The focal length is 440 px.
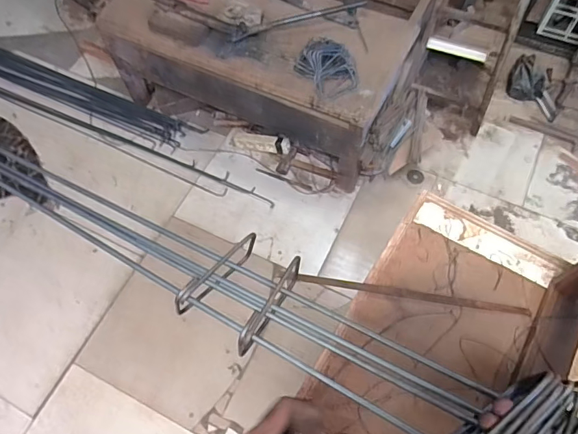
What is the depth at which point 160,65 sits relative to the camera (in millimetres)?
1672

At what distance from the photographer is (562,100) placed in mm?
1840

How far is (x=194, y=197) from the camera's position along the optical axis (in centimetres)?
174.5

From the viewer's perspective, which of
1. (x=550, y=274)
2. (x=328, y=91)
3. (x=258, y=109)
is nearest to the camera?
(x=550, y=274)

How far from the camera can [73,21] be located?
7.510 feet

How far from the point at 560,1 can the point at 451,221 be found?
1.99 metres

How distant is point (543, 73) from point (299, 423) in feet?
6.57

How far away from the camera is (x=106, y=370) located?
1476 millimetres

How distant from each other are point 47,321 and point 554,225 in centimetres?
187.7

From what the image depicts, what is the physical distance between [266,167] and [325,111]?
460 mm

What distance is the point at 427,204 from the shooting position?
0.68 meters

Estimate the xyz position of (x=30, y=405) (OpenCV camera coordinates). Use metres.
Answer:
(-0.832, 0.604, 1.420)

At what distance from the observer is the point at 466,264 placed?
636mm

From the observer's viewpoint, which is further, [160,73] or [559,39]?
[559,39]

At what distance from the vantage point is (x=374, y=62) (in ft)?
4.79

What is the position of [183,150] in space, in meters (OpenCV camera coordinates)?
(-0.442, -0.279, 1.850)

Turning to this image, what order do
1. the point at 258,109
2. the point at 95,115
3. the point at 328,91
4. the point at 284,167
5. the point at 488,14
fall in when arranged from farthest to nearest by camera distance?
the point at 488,14 → the point at 95,115 → the point at 284,167 → the point at 258,109 → the point at 328,91

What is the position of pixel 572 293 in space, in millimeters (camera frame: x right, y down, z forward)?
(357, 96, 556)

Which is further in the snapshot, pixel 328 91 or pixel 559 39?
pixel 559 39

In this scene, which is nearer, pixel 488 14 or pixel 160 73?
pixel 160 73

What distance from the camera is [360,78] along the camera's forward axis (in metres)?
1.43

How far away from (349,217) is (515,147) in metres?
0.76

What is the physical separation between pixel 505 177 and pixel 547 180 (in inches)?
6.11
